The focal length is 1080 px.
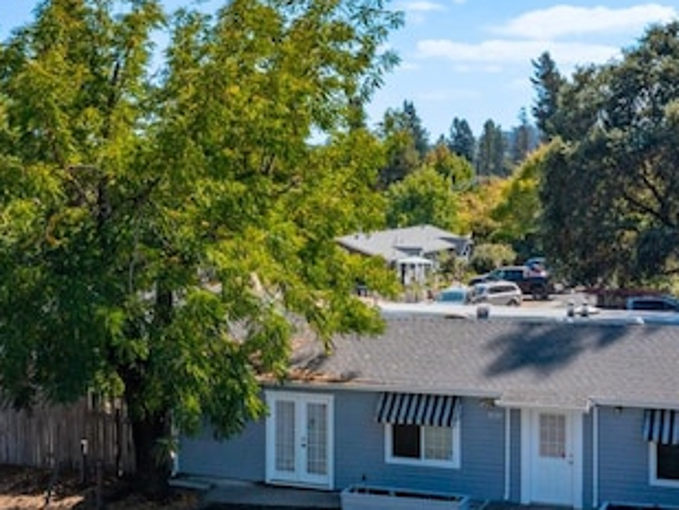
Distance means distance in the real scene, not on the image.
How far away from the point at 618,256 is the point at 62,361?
39.4 meters

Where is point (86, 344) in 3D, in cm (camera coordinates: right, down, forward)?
(-412, 145, 1736)

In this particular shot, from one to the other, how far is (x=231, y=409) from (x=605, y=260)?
3650 cm

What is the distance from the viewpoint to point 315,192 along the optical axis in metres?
20.9

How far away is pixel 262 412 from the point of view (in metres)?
20.1

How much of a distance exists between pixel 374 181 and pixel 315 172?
1.53 m

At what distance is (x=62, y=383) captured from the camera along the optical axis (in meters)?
17.8

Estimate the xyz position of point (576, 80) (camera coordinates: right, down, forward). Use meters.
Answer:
(12.16, -9.03, 56.87)

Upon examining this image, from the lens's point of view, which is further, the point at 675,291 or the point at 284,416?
the point at 675,291

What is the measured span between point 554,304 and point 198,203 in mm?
37901

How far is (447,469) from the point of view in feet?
72.0

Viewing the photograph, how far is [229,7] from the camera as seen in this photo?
788 inches

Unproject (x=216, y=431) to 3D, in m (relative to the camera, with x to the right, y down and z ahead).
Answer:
(-2.40, 3.44, 20.97)

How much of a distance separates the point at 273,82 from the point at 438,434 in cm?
787

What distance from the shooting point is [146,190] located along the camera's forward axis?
18.7 metres

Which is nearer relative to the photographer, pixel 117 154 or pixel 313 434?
pixel 117 154

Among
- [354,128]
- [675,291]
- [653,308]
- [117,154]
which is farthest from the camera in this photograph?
[675,291]

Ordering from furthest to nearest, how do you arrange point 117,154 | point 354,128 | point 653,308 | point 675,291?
point 675,291
point 653,308
point 354,128
point 117,154

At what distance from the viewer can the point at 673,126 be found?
50220 mm

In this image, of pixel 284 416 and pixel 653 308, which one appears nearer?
pixel 284 416

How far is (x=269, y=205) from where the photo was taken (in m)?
19.9

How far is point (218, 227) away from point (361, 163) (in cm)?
351

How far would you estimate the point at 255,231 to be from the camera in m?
19.2
